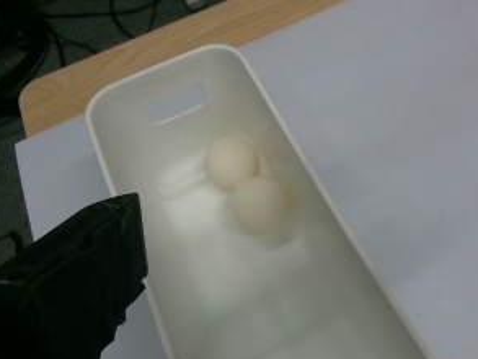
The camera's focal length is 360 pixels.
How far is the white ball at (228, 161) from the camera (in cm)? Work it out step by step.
Physical size ≈ 3.9 cm
Edges: (209, 175), (251, 147)
Apparent size = √((251 − 209)² + (175 − 147)²) = 50 px
Distance = focal length × physical size / apparent size = 360 × 3.9 / 50 = 28.1 cm
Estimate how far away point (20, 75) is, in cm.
125.3
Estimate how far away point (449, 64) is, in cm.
31.9
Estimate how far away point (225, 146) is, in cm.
27.1
